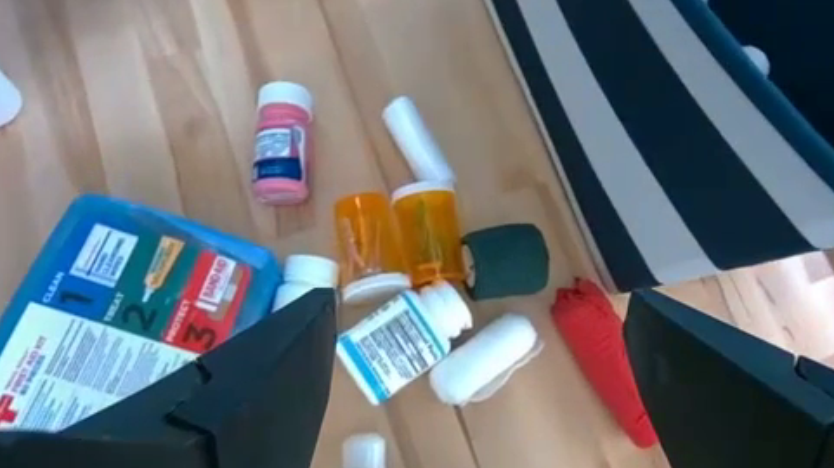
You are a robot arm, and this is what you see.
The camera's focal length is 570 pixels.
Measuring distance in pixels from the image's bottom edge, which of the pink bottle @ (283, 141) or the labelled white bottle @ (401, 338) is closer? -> The labelled white bottle.
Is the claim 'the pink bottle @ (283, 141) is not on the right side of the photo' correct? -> Yes.
